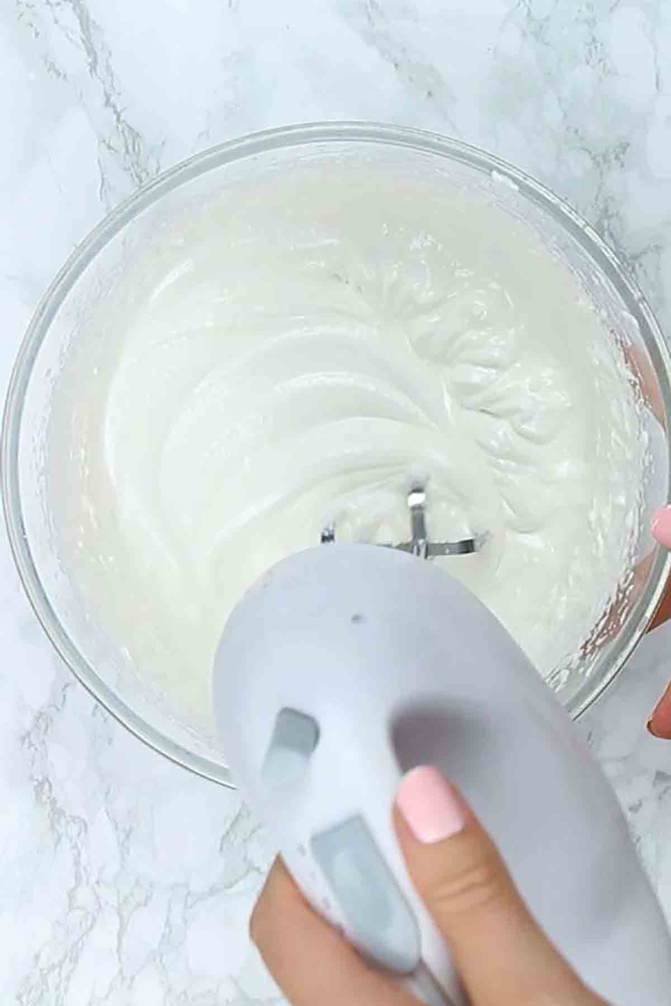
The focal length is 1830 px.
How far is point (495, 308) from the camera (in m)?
0.619
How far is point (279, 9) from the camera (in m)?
0.628
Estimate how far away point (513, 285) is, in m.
0.619
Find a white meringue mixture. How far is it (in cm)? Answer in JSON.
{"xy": [340, 416], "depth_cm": 61.3}
